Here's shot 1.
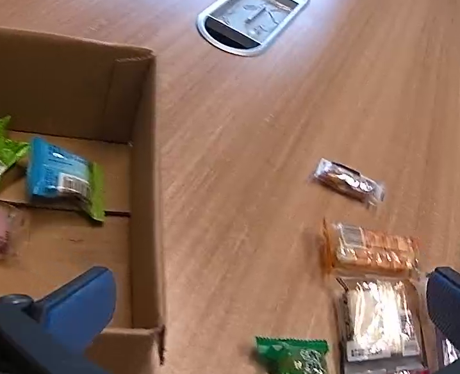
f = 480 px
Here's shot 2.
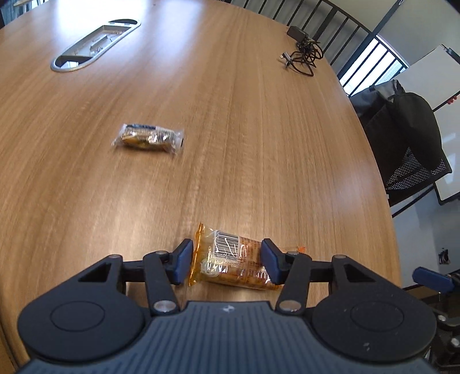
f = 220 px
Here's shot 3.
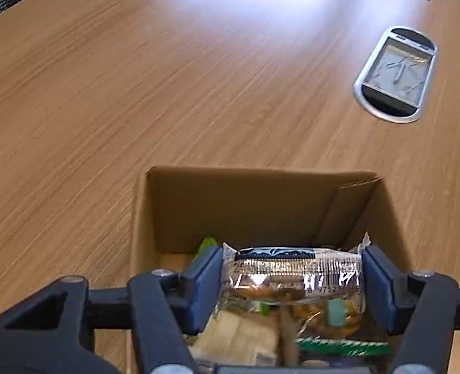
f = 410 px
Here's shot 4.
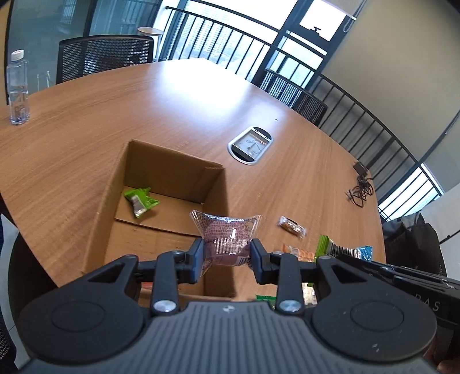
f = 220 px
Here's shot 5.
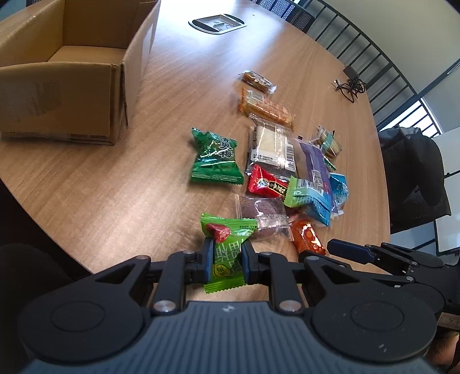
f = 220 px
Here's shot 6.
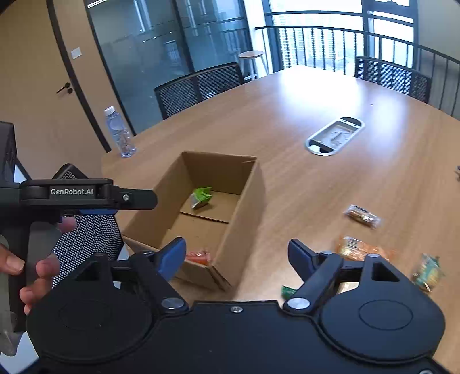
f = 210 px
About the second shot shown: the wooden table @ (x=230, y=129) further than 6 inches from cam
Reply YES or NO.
YES
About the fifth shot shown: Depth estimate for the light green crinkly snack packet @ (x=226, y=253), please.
It's roughly 5.7 inches from the lens.
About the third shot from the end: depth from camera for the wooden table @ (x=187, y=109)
The camera is 24.3 inches from the wooden table @ (x=187, y=109).
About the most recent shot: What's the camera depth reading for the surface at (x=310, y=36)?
Somewhere near 64.1 inches.
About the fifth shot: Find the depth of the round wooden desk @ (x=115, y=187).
The camera is 7.1 inches from the round wooden desk @ (x=115, y=187).
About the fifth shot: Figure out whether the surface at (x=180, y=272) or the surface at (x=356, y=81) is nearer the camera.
The surface at (x=180, y=272), by the look of it.
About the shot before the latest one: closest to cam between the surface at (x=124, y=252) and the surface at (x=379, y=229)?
The nearer one is the surface at (x=124, y=252).
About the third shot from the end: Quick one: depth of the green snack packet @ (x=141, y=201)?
That's 12.0 inches.
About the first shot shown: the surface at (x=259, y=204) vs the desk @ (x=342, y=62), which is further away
The farther one is the desk @ (x=342, y=62).
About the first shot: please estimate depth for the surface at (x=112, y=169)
Somewhere near 14.8 inches.
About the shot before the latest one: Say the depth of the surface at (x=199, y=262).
About 4.3 inches.
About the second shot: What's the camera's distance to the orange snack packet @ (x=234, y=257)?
Its depth is about 6.0 inches.
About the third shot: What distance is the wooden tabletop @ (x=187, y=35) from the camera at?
I'd say 20.9 inches.
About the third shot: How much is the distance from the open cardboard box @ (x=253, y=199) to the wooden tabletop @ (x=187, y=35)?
roughly 13.4 inches
